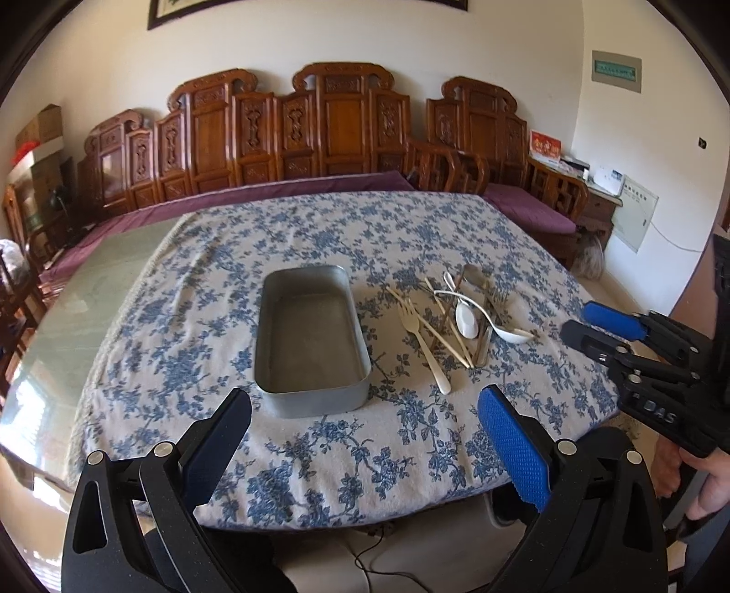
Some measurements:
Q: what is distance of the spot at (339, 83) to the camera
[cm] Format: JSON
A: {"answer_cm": 108.0}
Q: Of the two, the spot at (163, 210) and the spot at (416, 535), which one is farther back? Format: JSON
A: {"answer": "spot at (163, 210)"}
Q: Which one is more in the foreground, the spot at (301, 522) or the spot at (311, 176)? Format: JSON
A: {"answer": "spot at (301, 522)"}
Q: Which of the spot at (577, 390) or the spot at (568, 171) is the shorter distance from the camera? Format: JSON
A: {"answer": "spot at (577, 390)"}
